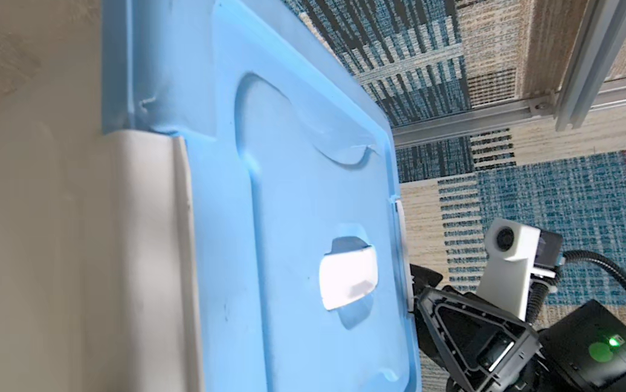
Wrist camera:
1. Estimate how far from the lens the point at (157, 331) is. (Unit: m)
0.089 meters
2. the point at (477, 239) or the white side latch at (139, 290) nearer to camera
The white side latch at (139, 290)
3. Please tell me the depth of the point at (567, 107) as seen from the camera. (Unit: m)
0.665 meters
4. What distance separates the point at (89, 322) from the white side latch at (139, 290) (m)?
0.017 meters
